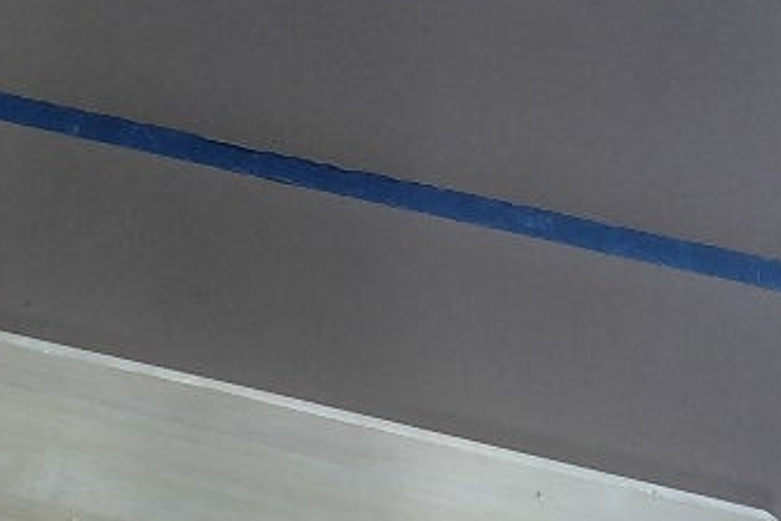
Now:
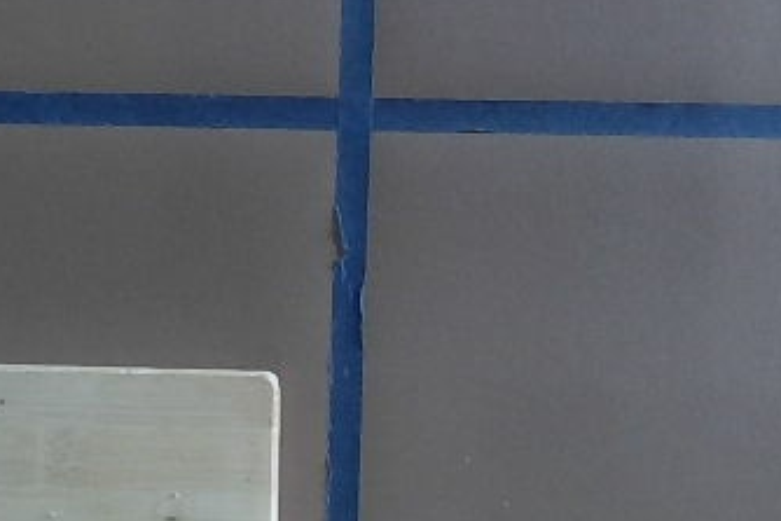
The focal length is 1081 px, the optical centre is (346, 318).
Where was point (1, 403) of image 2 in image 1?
[534, 493]
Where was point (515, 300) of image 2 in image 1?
out of view
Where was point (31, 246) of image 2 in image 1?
[573, 357]
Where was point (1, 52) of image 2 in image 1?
[583, 183]
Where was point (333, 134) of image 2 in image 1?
out of view
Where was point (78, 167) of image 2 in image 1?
[630, 297]
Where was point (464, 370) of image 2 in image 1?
out of view
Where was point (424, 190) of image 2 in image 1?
out of view
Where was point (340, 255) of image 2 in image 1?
out of view
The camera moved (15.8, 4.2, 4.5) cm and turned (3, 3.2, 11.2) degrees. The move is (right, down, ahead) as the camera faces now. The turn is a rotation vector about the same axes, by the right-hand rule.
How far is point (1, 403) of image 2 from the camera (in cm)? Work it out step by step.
In image 1: (534, 493)
Lens distortion: small
With the camera's turn undone = (534, 493) rotated by (-3, -3.2, -11.2) degrees = (510, 515)
Shift in x = 510 - 1 = 509 px
Pixels from centre = 510 - 346 = 164 px
Depth = (focal length * move right - pixels from centre * move ahead) / shift = (1081 * 15.8 - 164 * 4.5) / 509 = (17079.8 - 738) / 509 = 16341.8 / 509 = 32.1 cm
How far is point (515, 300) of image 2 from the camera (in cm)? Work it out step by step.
In image 1: out of view, so can't triangulate
Depth by eye ≈ 33.0 cm
